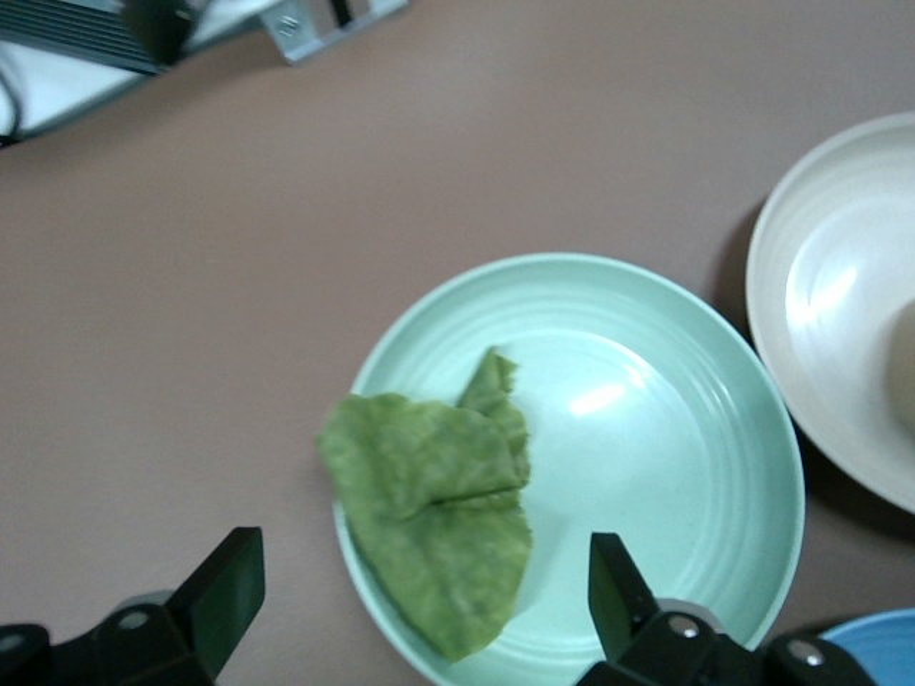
distance from camera to the crumpled leaf: 0.239 meters
the crumpled leaf aperture needed: 0.077 meters
